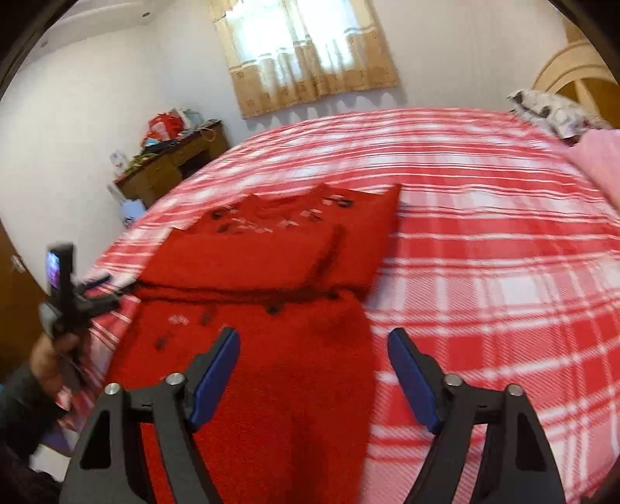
The camera sees the sideboard at pixel <174, 163> at a depth of 164.5 centimeters.
The spot at pixel <149, 357> has a depth from the camera of 21.6 centimeters.
The camera sees the half-folded sweater at pixel <279, 248> at a depth of 27.6 centimeters.
A straight line from the bed cover at pixel <484, 271> to the half-folded sweater at pixel <279, 248> would be 22.6 centimeters long.
The distance from the camera to the bed cover at pixel <484, 271> comes out to 18.7 centimeters.
Of the spot at pixel <350, 389> and the spot at pixel <123, 365>, nearest the camera position is the spot at pixel <350, 389>.
Along the camera's viewing axis, the spot at pixel <182, 344> is 22.0 centimeters out.
